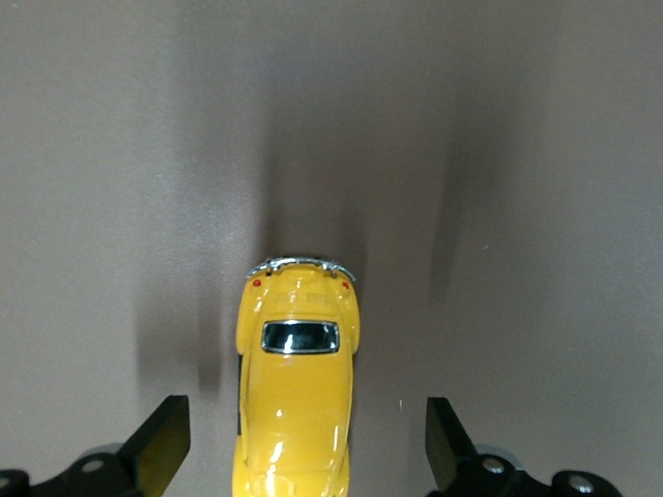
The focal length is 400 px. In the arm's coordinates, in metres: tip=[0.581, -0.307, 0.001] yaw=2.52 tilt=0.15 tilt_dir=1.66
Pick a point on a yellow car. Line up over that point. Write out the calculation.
Yellow car: pixel (297, 321)
Spot straight below the gripper: (309, 404)
Error right in the picture ~ -0.003 m
Error up in the picture ~ 0.045 m
Picture right, in the arm's axes = (cos(yaw), sin(yaw)) = (cos(2.52), sin(2.52)) = (-0.813, 0.582)
Picture up, in the arm's axes = (-sin(yaw), cos(yaw)) = (-0.582, -0.813)
Move = error right * picture right + error up * picture up = -0.003 * (-0.813, 0.582) + 0.045 * (-0.582, -0.813) = (-0.024, -0.038) m
Goal = tip + move = (0.581, -0.307) + (-0.024, -0.038) = (0.557, -0.345) m
Length of the move = sqrt((-0.024)**2 + (-0.038)**2) = 0.045 m
Lined up before the move (within 0.02 m)? 0.045 >= 0.02, so no
